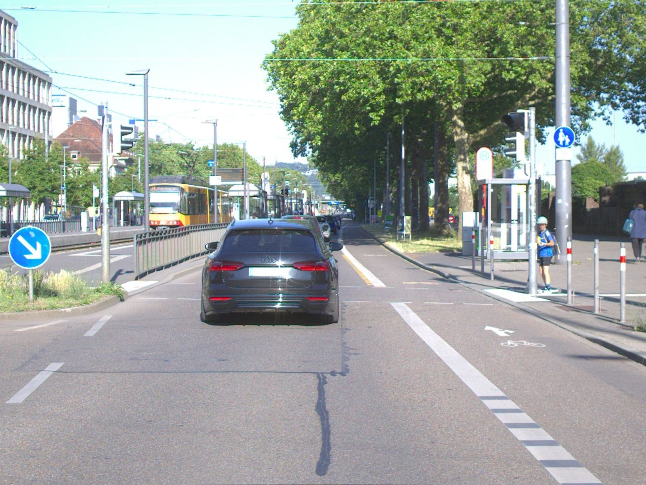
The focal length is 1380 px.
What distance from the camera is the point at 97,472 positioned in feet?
27.3

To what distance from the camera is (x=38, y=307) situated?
63.0 ft

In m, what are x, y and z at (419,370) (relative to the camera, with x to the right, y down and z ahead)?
(0.97, 1.29, 13.99)

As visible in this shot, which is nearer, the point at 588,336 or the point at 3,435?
the point at 3,435

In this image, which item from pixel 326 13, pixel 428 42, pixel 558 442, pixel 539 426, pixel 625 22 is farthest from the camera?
pixel 326 13

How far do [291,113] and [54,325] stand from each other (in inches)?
1841

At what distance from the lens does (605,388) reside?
12.6 metres

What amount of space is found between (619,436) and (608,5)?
156ft

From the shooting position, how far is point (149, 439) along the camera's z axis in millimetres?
9542

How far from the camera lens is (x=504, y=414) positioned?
35.9ft

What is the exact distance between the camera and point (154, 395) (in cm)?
1171

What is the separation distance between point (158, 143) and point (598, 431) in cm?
2272

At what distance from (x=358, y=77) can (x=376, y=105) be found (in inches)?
527

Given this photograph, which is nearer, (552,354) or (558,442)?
(558,442)

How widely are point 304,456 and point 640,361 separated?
6.95 metres

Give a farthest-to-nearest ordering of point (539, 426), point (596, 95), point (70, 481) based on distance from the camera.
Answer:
point (596, 95) > point (539, 426) > point (70, 481)

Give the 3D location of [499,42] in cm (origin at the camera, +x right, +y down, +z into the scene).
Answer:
(700, -786, 5490)

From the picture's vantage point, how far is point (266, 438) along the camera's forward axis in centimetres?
963

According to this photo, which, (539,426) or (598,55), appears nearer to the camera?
(539,426)

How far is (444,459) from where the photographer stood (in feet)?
29.4

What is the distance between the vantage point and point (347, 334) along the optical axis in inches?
703

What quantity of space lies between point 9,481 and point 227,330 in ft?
33.3

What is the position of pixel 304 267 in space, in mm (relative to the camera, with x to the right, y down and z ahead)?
(-234, 318, 17684)
